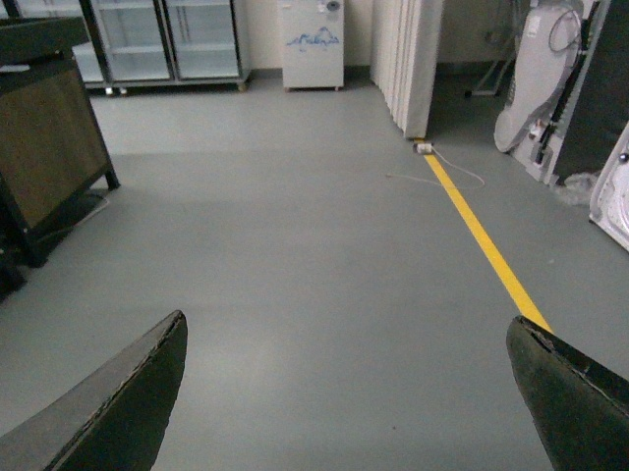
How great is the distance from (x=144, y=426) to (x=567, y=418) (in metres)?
0.086

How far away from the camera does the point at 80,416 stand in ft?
0.211

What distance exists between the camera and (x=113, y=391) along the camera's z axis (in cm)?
7.0

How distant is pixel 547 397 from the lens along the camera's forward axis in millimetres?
84

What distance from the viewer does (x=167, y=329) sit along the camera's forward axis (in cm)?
8.8

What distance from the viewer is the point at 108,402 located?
6.8 centimetres

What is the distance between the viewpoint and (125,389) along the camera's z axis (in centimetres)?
7.2

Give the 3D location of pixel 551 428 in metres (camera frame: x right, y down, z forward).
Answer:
(0.051, 0.041, 0.083)

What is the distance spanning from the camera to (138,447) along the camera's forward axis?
7.7cm

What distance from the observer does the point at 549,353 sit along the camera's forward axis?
0.271 feet

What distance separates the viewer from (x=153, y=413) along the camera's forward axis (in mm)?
82

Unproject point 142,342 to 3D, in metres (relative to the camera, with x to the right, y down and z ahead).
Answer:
(-0.037, 0.022, 0.083)

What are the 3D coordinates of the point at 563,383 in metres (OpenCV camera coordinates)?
(0.051, 0.029, 0.079)

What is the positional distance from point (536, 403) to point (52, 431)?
0.096m
